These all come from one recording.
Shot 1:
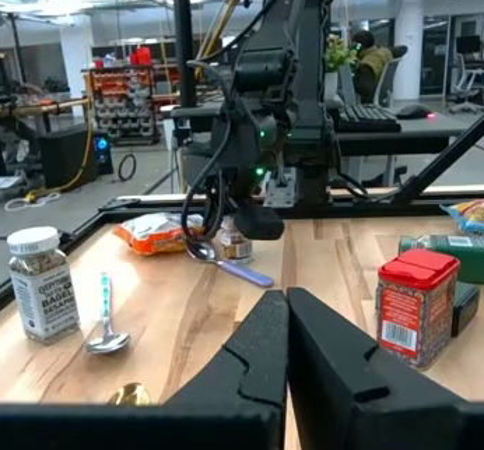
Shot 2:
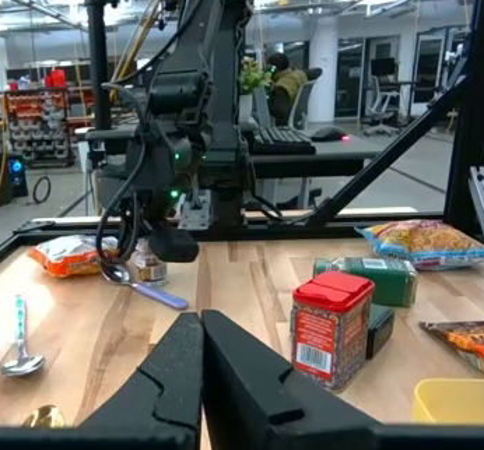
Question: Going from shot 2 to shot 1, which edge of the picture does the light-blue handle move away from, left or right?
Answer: left

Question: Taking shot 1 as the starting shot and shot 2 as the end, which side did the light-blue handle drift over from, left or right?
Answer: right

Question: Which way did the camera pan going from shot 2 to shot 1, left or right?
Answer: left

